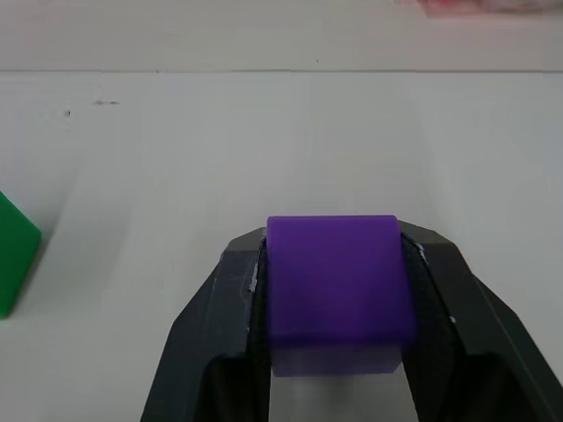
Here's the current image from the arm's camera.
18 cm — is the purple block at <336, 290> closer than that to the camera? Yes
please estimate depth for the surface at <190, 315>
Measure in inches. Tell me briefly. Looking through the camera, the surface at <190, 315> is about 2.5 in away.
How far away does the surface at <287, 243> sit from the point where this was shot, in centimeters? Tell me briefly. Looking through the camera, the surface at <287, 243> is about 8.0 cm away.
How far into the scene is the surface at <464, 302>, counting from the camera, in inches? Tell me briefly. The distance between the lens and the surface at <464, 302> is 2.4 in.
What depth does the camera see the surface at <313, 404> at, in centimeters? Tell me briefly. The camera sees the surface at <313, 404> at a depth of 8.4 cm.
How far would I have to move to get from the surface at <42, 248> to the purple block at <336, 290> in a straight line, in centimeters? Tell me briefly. The surface at <42, 248> and the purple block at <336, 290> are 9.9 cm apart.
